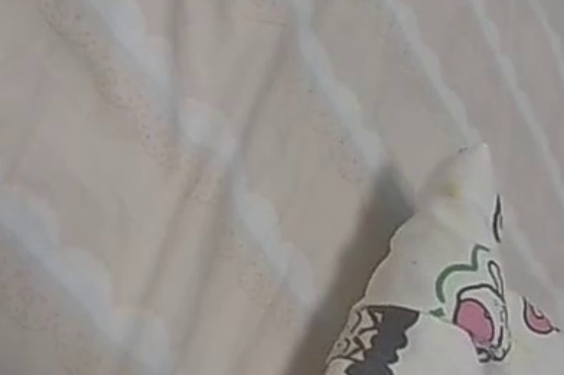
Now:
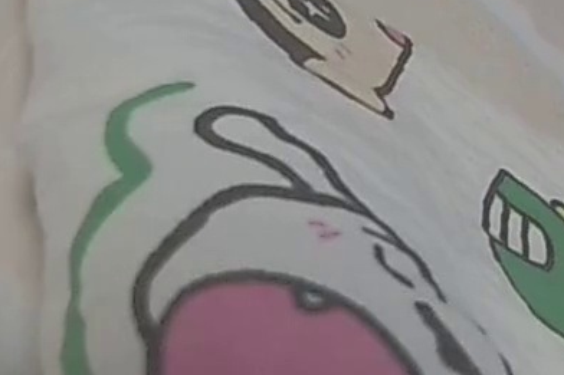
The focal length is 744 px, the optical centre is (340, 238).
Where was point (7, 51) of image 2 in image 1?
[325, 184]
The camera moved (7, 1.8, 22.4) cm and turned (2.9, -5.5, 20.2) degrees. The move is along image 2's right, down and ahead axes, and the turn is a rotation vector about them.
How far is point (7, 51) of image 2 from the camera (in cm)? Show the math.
In image 1: (325, 184)
Lens distortion: too large to triangulate
Depth ≈ 10.5 cm
